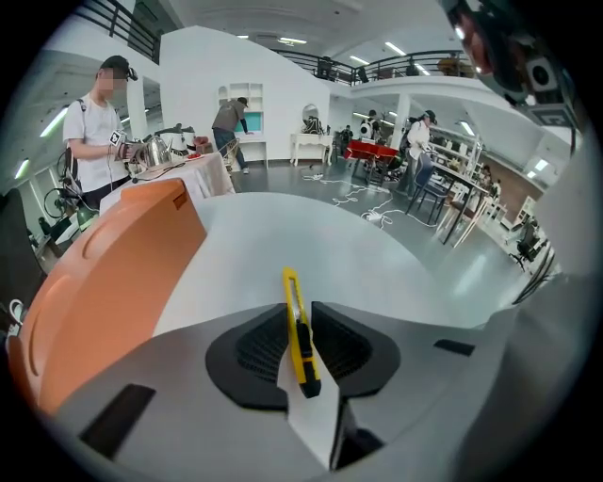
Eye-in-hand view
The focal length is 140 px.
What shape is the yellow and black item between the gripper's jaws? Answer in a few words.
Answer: Long and thin
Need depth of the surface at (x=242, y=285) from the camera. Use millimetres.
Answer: 118
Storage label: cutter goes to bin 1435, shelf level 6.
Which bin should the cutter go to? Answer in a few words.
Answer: Bin 1435
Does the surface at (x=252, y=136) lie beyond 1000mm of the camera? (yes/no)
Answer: Yes.
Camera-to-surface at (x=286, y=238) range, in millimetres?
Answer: 169
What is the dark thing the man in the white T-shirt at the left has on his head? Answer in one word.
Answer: Cap
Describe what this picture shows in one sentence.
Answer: A fisheye view shows a gripper holding a yellow and black cutter over a white surface, with people working around tables in a large white room.
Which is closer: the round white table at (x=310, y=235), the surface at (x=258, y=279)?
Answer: surface at (x=258, y=279)
